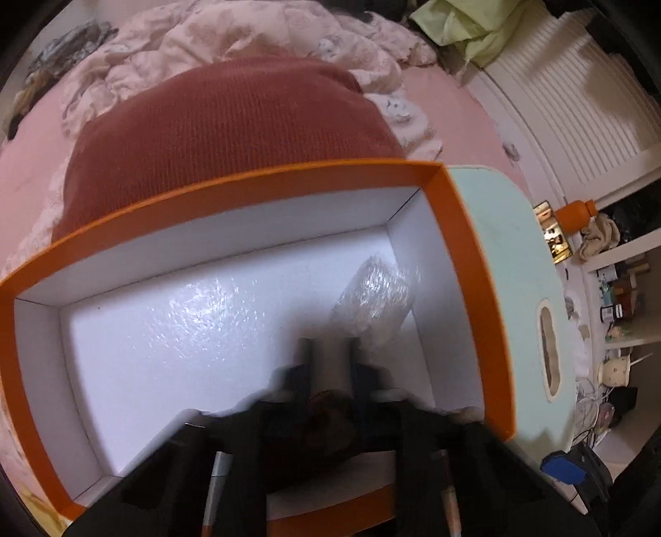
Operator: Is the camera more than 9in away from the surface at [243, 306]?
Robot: No
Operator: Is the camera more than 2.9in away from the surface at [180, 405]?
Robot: Yes
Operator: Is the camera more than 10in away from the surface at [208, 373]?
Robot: No
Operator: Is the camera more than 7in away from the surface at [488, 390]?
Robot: No
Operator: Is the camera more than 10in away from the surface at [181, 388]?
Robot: No
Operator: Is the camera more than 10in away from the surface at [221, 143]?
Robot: No
